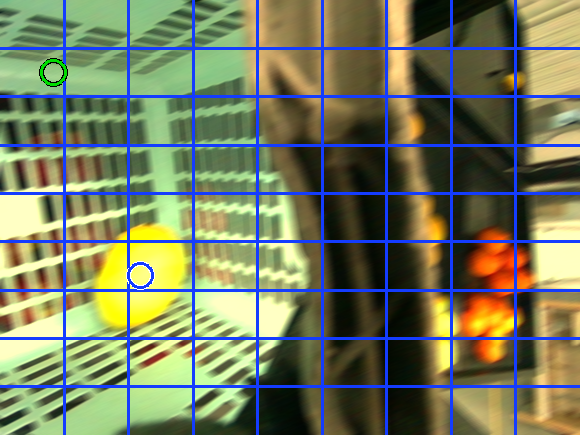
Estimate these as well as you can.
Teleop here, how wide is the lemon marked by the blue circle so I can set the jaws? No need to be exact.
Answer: Maybe 6 centimeters.
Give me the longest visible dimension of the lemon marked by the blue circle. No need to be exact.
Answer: close to 9 centimeters
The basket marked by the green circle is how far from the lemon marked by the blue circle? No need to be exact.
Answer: I get 16 centimeters.
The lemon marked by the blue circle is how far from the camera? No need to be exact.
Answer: It's about 28 centimeters away.
